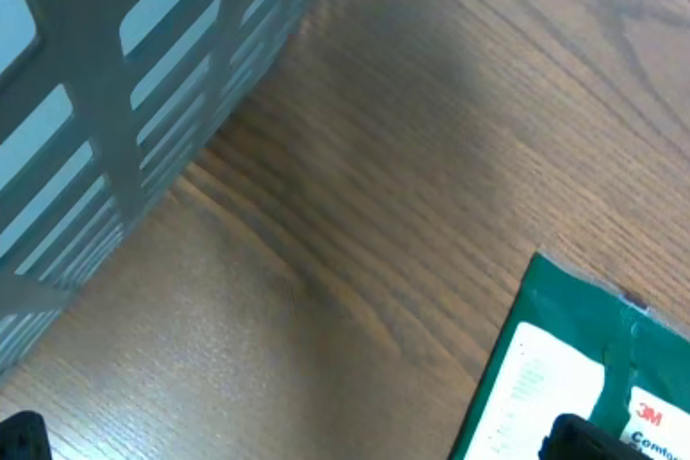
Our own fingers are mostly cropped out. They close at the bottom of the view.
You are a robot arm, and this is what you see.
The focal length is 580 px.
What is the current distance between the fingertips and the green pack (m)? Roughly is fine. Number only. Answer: 0.26
